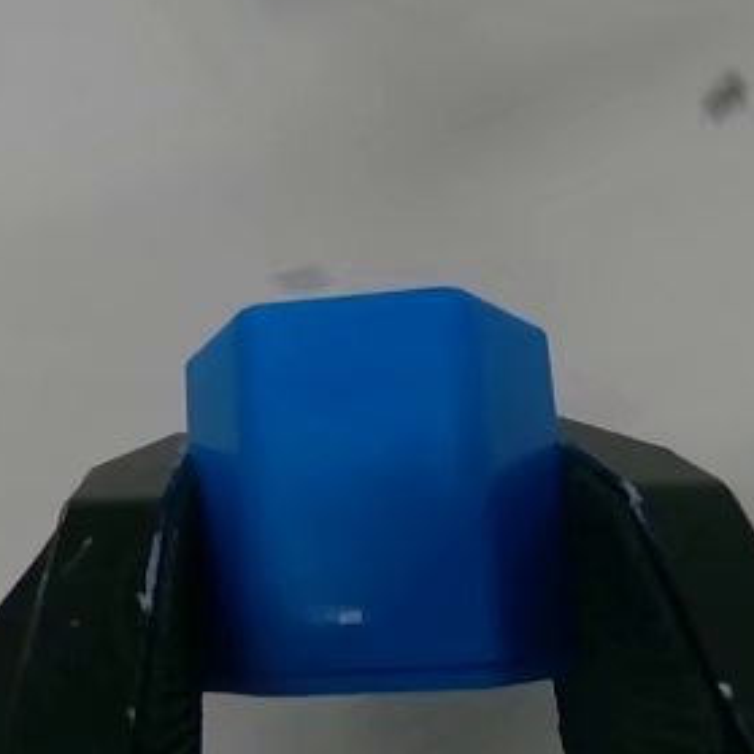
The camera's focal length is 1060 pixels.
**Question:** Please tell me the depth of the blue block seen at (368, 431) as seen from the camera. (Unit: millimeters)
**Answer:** 78 millimeters

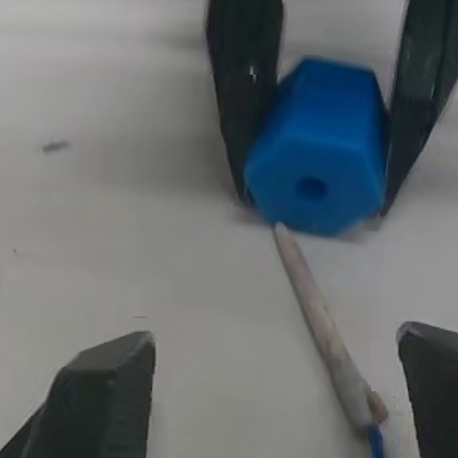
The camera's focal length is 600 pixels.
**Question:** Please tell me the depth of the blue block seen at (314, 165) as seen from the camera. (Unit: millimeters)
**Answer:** 128 millimeters

